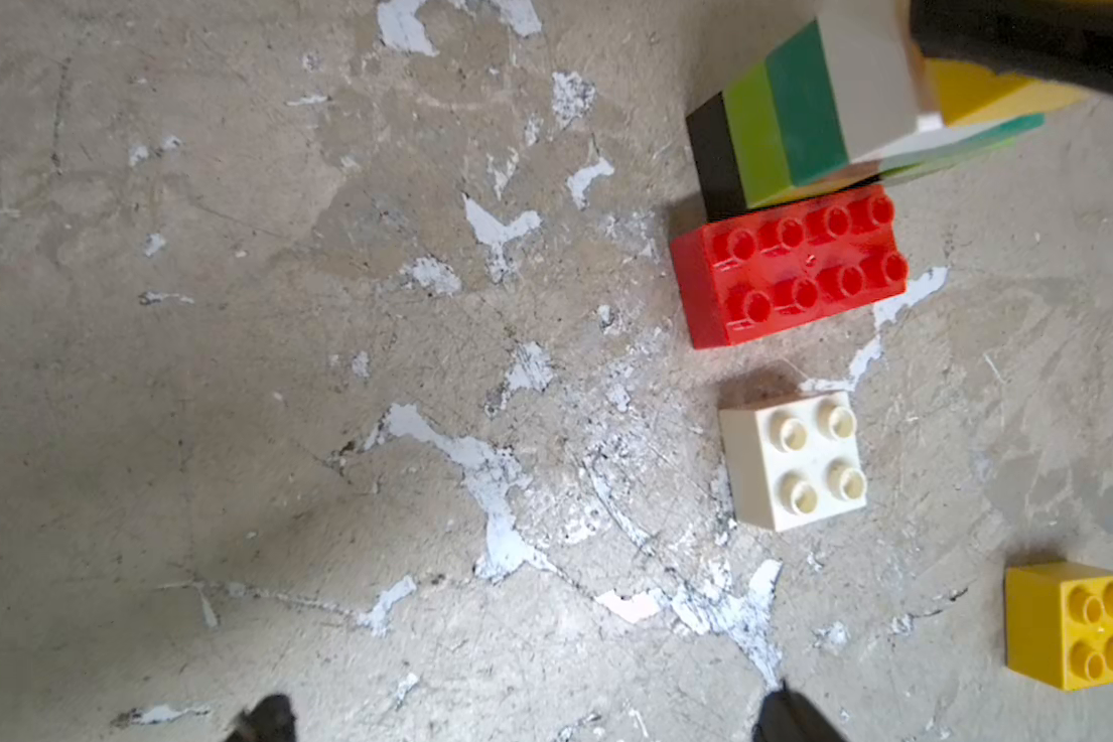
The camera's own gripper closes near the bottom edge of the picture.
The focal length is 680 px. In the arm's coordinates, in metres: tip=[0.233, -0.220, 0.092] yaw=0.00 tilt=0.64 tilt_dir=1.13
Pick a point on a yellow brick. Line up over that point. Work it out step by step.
Yellow brick: at (1069, 603)
Where the gripper would land: (443, 594)
Gap right in the picture ≈ 0.197 m
Gap up in the picture ≈ -0.013 m
Picture right, in the arm's axes = (cos(yaw), sin(yaw)) = (cos(0.00), sin(0.00)) = (1.000, 0.000)
Picture up, in the arm's axes = (-sin(yaw), cos(yaw)) = (0.000, 1.000)
Move = gap right × picture right + gap up × picture up = 0.197 × (1.000, 0.000) + (-0.013) × (0.000, 1.000) = (0.197, -0.013) m
Target = tip + move = (0.233, -0.220) + (0.197, -0.013) = (0.430, -0.233) m
Length of the move = √(0.197² + (-0.013)²) = 0.197 m
Lined up before moving (within 0.02 m)? 0.197 ≥ 0.02, so no
